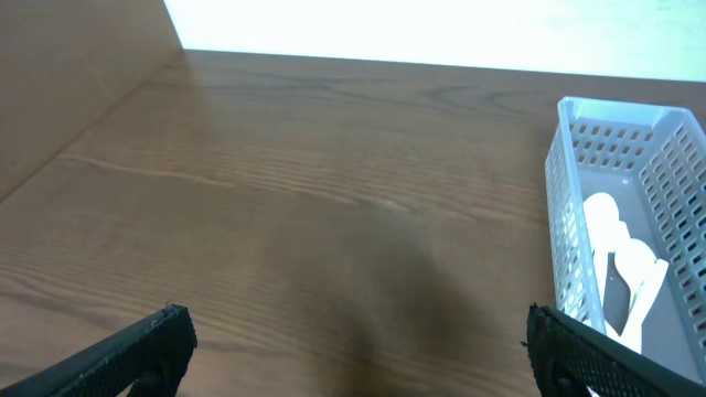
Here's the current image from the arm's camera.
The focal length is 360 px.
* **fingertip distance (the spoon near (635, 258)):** 37 centimeters
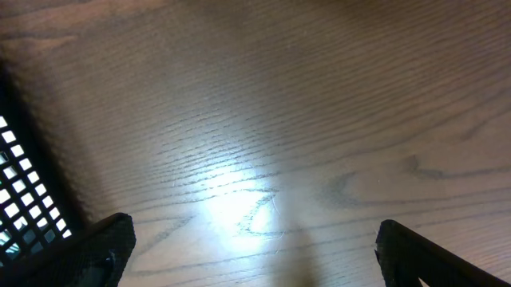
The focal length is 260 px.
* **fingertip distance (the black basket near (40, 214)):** 21 centimeters
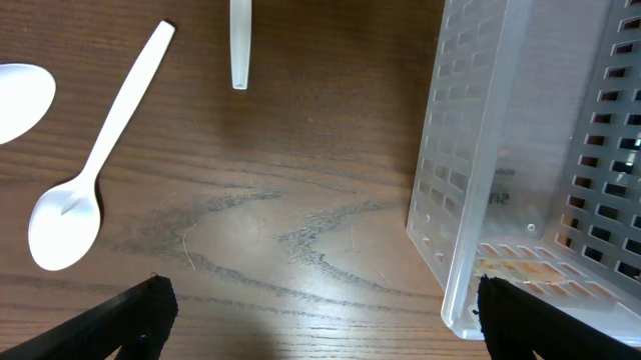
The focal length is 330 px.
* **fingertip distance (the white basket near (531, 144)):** 19 centimeters
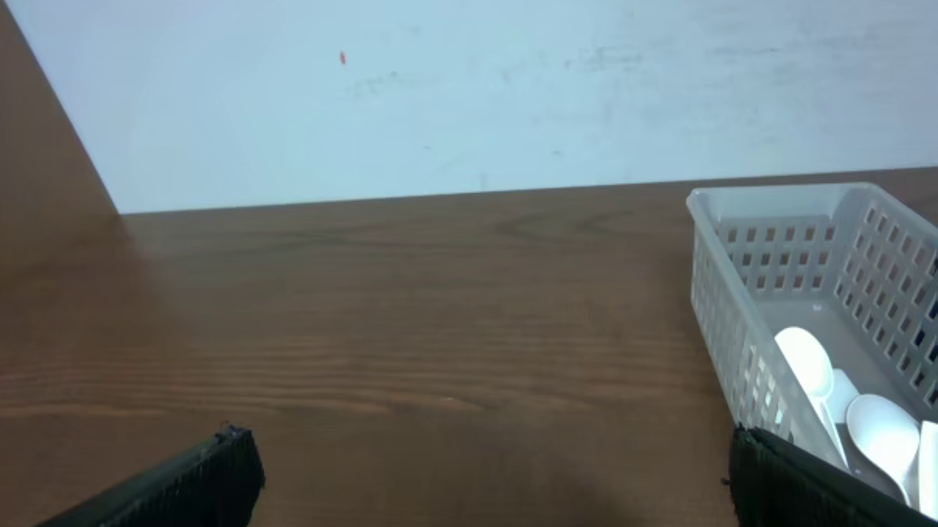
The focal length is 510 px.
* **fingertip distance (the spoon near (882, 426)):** 28 centimeters
